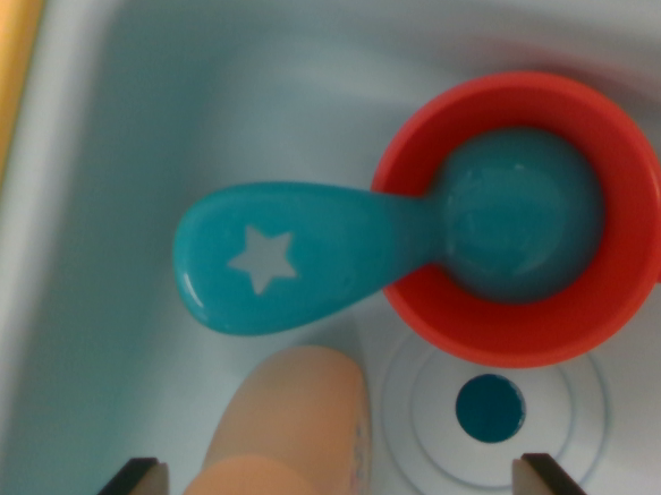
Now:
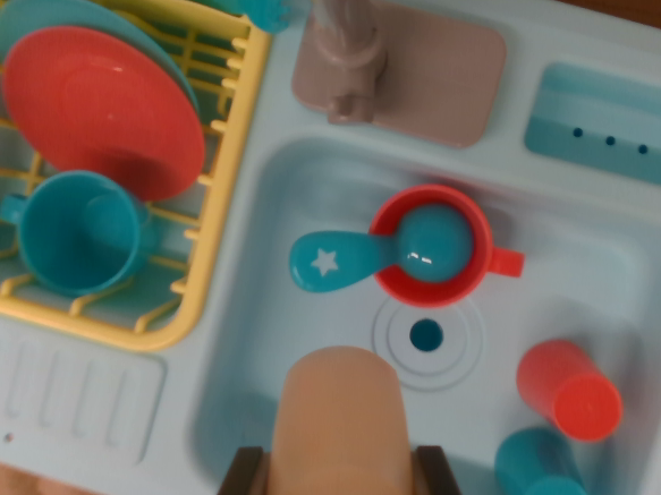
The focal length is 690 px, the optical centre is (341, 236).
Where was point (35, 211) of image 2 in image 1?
out of view
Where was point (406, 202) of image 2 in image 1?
[457, 123]
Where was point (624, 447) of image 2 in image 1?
out of view
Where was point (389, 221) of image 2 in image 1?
[418, 168]
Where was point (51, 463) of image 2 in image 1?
out of view
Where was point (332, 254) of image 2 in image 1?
[283, 240]
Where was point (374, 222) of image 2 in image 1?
[386, 164]
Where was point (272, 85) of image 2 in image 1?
out of view
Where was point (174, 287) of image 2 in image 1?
out of view
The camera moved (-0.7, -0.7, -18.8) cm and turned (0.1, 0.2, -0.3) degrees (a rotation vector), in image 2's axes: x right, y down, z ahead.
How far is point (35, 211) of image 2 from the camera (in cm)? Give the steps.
In image 1: out of view, so can't triangulate
Depth: about 33.7 cm
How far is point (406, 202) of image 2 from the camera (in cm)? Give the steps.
In image 1: (457, 123)
Lens distortion: small
With the camera's turn undone = (457, 123) rotated by (-0.1, -0.2, 0.3) degrees = (455, 125)
Shift in y = 125 - 202 = -77 px
Pixels from centre = 125 - 236 = -111 px
Depth = (focal length * move down - pixels from centre * move ahead) / shift = (690 * (-0.7) - (-111) * (-18.8)) / (-77) = (-483 - 2086.8) / (-77) = -2569.8 / (-77) = 33.4 cm
